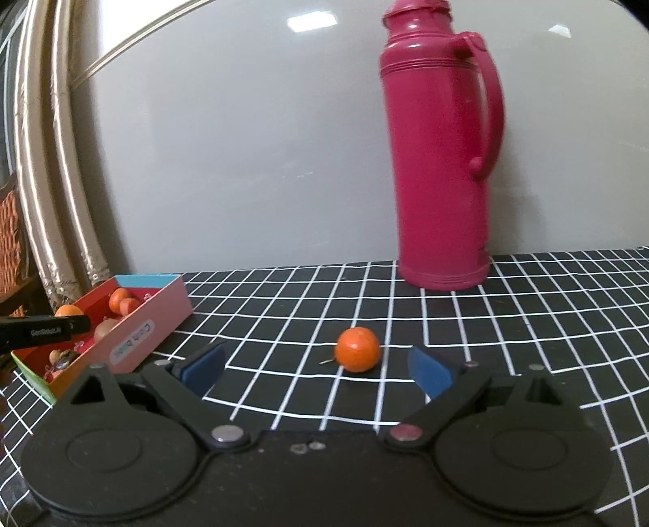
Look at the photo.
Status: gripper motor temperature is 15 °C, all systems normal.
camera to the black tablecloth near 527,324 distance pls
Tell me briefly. Depth: 259mm.
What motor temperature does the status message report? 15 °C
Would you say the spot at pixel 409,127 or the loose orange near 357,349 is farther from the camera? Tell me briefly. The spot at pixel 409,127 is the more distant one.
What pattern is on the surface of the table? It has a grid of white lines on a black background.
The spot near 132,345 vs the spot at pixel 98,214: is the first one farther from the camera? No
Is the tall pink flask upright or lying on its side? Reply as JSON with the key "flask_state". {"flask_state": "upright"}
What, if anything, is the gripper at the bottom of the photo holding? The gripper isn't holding anything.
